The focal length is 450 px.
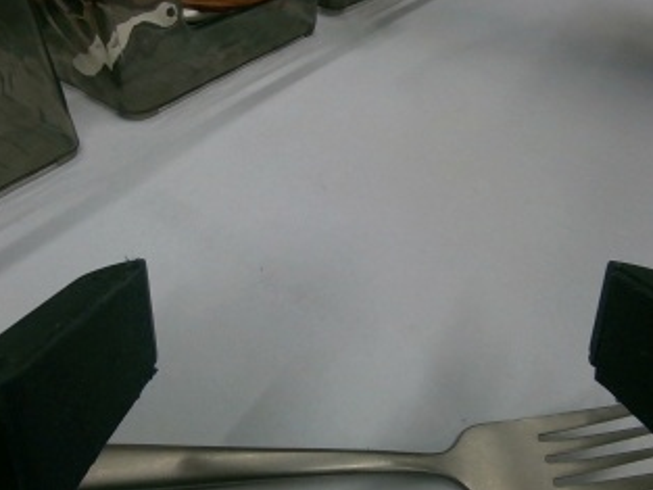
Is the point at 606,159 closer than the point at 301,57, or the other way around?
the point at 606,159

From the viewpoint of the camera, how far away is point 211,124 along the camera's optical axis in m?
0.215

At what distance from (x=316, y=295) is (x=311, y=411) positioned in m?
0.041

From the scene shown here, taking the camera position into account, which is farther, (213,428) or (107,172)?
(107,172)

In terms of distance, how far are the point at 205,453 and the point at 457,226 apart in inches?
5.02

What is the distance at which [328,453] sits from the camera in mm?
116

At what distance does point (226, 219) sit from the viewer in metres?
0.175

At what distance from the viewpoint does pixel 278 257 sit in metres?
0.165

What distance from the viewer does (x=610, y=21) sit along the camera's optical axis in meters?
0.377

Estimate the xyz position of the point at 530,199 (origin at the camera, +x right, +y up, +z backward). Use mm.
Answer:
(93, 21, -204)

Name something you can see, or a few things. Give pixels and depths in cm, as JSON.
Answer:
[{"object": "fork", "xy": [391, 466], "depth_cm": 11.6}, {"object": "white worktop", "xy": [432, 205], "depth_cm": 19.4}]

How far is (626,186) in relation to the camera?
0.220 metres

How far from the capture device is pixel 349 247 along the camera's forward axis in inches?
6.78

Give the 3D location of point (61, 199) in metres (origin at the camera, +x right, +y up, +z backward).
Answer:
(-0.100, 0.017, -0.172)

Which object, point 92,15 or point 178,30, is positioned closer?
point 92,15

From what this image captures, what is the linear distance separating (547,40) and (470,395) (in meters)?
0.304

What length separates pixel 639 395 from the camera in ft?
0.249

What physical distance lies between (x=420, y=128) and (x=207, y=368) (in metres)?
0.162
